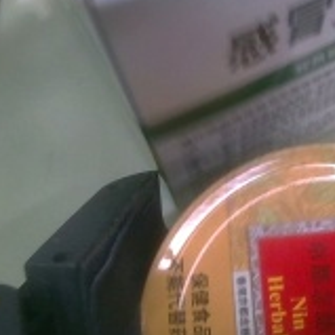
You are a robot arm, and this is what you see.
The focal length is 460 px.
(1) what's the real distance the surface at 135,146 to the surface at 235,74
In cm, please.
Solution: 5.7
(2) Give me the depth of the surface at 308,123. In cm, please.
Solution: 10.5
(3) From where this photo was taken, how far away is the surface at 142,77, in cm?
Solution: 6.5
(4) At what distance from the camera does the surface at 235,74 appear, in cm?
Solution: 7.2
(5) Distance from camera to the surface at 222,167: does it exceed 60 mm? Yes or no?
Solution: yes
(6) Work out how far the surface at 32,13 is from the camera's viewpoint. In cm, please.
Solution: 14.5
